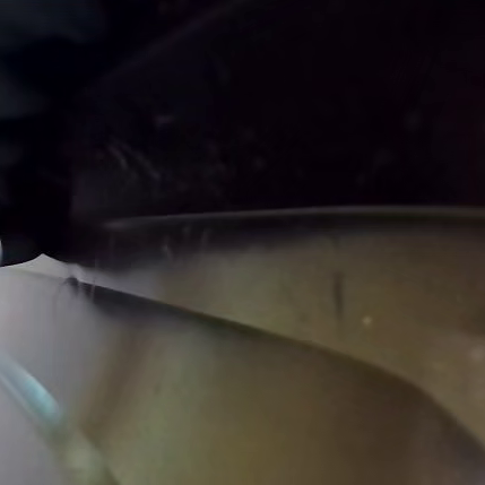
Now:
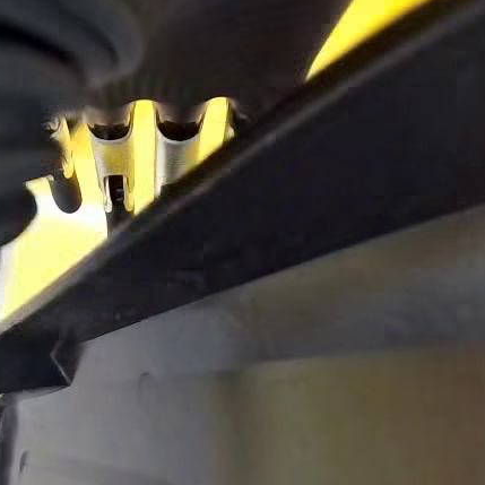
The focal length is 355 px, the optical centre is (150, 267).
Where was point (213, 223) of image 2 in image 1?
moved
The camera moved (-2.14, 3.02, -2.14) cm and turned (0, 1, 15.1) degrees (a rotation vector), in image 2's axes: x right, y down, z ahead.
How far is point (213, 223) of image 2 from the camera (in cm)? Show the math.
Match in image 1: it moved, so can't triangulate
Depth by eye ~ 6.3 cm
